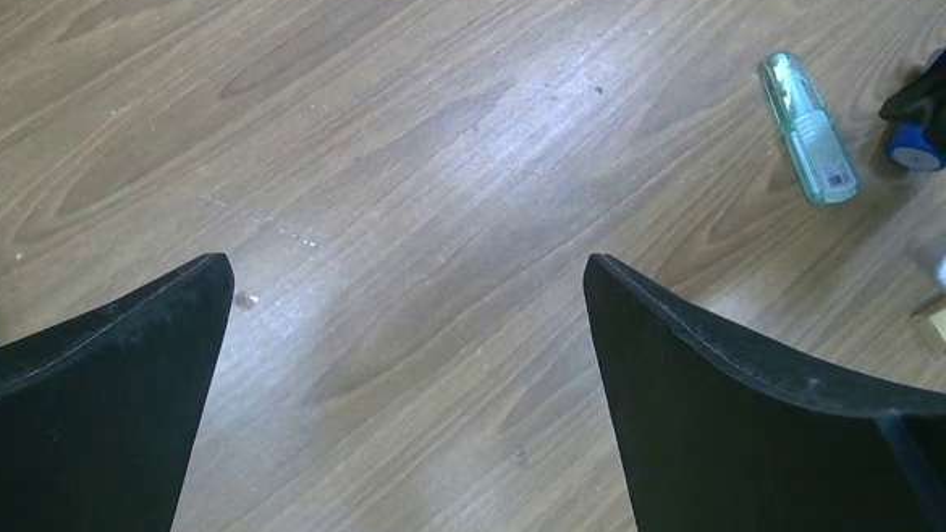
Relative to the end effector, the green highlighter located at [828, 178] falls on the right.
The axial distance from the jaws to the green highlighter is 13.2 centimetres.
